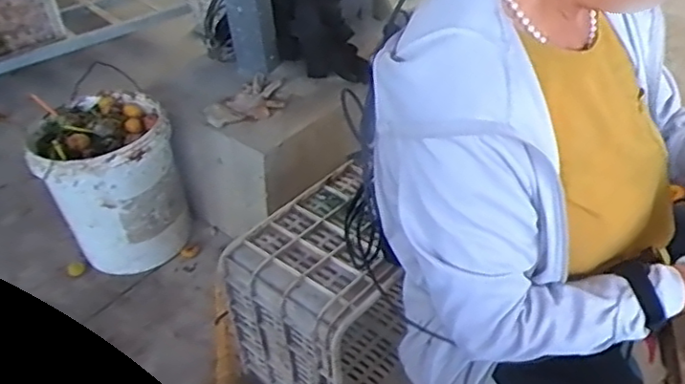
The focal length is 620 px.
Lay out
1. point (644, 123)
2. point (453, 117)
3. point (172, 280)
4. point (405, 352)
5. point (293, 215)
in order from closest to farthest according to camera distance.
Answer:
point (453, 117) < point (644, 123) < point (405, 352) < point (293, 215) < point (172, 280)

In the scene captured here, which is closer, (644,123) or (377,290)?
(644,123)

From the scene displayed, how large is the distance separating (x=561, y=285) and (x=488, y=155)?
18.5 cm

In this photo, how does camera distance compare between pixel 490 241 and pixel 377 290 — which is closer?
pixel 490 241

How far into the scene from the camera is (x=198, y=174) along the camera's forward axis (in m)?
1.440

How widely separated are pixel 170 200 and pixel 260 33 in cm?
43.5

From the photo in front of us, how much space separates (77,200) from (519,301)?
1017 millimetres

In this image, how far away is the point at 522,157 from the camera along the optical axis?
59.6 centimetres

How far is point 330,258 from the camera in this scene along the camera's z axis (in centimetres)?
98.8

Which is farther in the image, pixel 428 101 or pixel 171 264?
pixel 171 264

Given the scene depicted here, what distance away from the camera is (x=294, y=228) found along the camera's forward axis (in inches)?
42.20

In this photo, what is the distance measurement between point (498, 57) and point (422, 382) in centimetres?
43.8

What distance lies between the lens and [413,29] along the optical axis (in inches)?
26.23

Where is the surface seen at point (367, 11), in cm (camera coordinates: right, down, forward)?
(6.6, -47.2, 161.1)

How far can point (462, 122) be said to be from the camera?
590 millimetres

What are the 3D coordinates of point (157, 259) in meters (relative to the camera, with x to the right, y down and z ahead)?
(-0.444, 0.162, 1.477)

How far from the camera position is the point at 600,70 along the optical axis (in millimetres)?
687

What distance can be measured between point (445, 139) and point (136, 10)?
2.294 metres

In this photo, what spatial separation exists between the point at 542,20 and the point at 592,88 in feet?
0.347

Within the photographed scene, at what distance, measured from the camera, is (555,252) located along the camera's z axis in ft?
2.130

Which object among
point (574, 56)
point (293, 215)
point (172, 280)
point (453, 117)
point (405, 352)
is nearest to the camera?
point (453, 117)

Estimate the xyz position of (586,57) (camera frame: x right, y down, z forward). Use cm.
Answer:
(26.8, -14.7, 67.5)

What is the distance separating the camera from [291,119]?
135.8 centimetres
